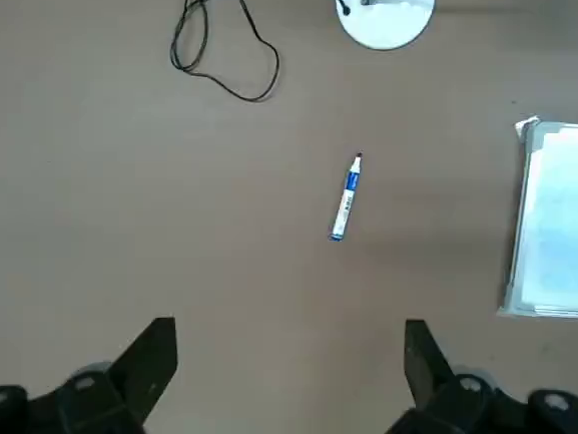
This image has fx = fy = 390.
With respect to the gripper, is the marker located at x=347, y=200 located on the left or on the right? right
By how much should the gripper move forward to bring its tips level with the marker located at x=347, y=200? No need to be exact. 17 inches
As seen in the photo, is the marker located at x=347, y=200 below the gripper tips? no
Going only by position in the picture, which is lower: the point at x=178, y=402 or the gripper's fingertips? the point at x=178, y=402
